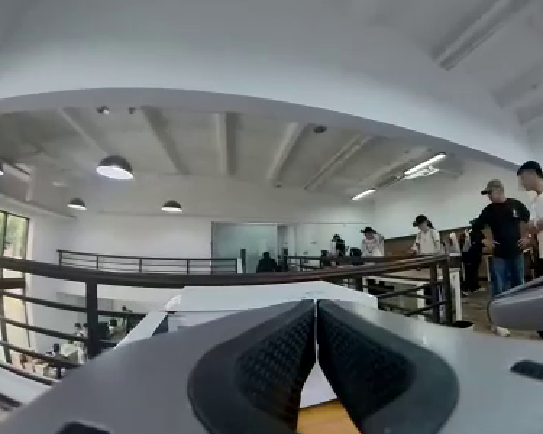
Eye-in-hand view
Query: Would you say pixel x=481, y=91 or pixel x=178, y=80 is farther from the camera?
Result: Pixel x=481, y=91.
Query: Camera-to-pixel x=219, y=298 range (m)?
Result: I'd say 0.48 metres.
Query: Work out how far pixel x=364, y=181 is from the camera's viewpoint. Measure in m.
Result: Estimated at 5.03 metres.
